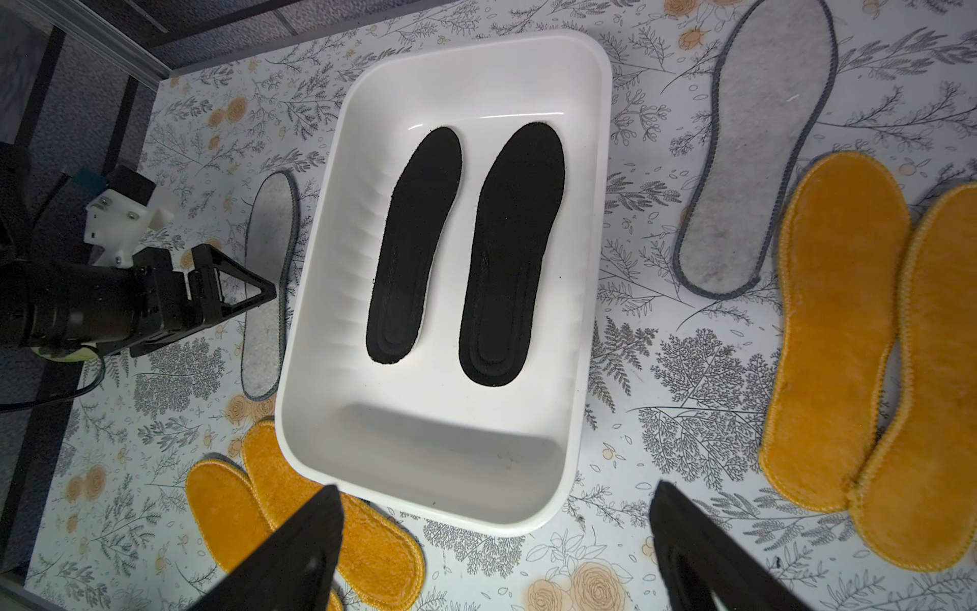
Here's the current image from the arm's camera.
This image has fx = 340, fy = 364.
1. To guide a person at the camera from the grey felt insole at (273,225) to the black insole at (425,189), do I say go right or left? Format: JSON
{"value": "right"}
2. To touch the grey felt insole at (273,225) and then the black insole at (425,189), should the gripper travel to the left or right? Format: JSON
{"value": "right"}
